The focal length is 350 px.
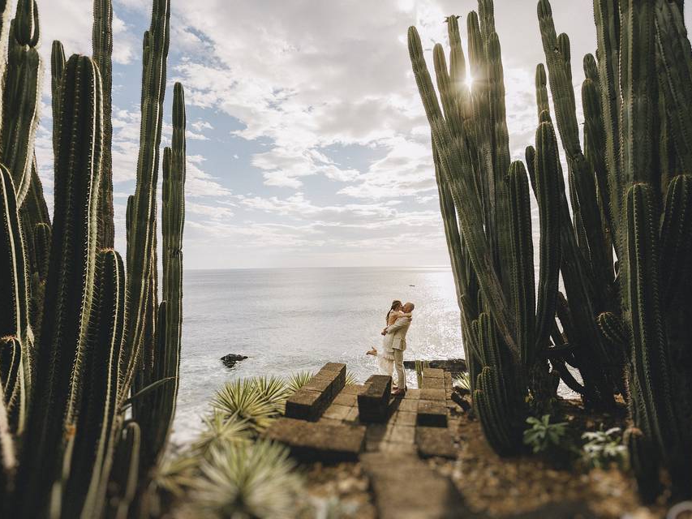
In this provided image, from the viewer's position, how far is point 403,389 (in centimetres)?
582

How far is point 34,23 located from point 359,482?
18.9 feet

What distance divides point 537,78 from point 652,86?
2.24 metres

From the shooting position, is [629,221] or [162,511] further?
[629,221]

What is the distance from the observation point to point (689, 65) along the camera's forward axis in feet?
11.6

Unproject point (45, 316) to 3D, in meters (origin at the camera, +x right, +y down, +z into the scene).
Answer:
(-2.48, 0.47, 2.89)

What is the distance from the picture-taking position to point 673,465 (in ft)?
9.13

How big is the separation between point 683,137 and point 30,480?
20.8 ft

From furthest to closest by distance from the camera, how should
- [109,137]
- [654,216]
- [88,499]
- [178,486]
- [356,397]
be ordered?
[356,397] > [109,137] > [654,216] > [178,486] > [88,499]

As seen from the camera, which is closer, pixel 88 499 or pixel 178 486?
pixel 88 499

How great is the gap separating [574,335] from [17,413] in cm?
619

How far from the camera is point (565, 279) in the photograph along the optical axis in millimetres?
4726

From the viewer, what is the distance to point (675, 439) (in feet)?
9.82

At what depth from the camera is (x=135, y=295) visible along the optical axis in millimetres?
4092

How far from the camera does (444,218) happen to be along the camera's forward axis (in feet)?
17.3

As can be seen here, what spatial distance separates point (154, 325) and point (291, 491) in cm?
299

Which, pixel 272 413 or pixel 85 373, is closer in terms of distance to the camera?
pixel 85 373

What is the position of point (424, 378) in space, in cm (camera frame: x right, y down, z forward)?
(138, 208, 614)

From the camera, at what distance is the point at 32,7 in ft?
12.2

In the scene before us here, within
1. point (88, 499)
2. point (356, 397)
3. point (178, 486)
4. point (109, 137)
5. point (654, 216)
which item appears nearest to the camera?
point (88, 499)

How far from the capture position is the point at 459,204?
469 centimetres

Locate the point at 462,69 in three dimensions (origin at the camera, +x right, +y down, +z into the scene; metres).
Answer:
(1.69, -2.76, 5.08)

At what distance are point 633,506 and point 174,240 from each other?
5435 millimetres
